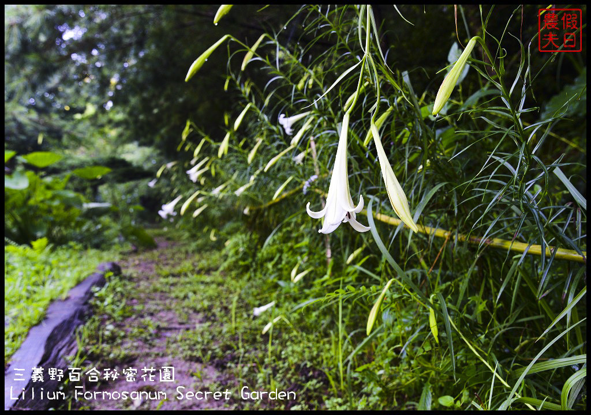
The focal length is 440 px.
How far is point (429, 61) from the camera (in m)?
2.147
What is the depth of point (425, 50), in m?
2.118
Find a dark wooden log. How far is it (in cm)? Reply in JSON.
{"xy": [50, 346], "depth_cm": 143.2}
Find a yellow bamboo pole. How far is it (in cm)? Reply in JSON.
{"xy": [465, 237], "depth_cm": 91.2}
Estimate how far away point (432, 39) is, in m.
2.104
